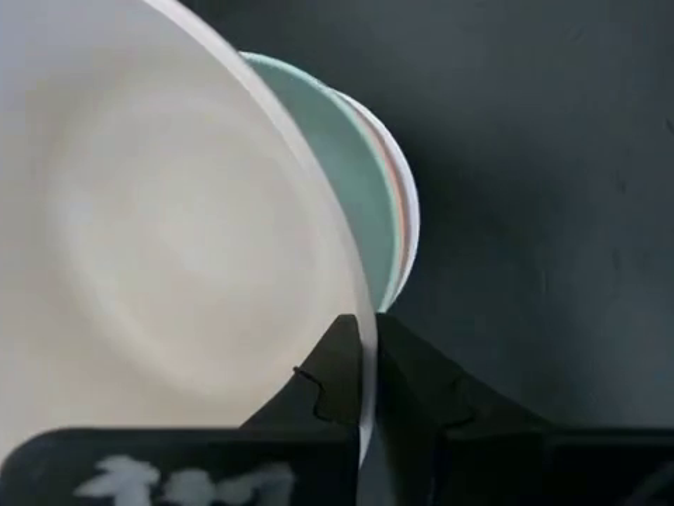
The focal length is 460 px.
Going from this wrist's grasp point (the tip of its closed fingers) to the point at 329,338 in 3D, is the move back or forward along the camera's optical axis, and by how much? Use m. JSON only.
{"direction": "back", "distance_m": 0.020}

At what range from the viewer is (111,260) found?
17.0cm

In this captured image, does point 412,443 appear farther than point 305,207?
No

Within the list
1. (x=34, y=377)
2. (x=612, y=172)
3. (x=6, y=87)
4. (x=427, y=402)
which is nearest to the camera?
(x=427, y=402)

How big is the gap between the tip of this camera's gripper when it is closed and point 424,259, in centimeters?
22.1

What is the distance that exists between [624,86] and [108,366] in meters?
0.305

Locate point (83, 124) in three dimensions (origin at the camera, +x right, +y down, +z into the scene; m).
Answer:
(-0.086, -0.044, 0.150)

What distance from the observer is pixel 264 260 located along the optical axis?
0.153 meters

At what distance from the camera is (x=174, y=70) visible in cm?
13.1

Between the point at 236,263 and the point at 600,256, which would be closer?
the point at 236,263

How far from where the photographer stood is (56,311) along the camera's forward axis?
0.168 meters

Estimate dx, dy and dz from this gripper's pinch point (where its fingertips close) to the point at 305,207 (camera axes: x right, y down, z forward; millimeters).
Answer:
(-16, -33, 29)

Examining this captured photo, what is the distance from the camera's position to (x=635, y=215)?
277 mm

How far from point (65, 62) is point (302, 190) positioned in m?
0.083

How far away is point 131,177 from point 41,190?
0.115 feet

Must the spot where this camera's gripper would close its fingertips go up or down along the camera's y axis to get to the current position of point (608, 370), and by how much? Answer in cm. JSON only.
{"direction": "down", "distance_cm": 5.7}

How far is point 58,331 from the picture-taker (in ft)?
0.548

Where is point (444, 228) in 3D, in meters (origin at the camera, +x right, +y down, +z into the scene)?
(0.074, -0.017, 0.315)

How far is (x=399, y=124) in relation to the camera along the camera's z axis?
1.020 feet

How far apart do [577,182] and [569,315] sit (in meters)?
0.086

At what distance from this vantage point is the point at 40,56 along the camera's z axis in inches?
5.21

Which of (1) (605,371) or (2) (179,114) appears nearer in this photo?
(2) (179,114)

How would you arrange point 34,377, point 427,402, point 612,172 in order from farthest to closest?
point 612,172 > point 34,377 > point 427,402

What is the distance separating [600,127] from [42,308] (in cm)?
30.4

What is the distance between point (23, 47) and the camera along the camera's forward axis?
5.09 inches

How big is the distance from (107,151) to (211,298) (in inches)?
2.50

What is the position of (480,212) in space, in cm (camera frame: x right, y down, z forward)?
(9.5, -2.7, 30.6)
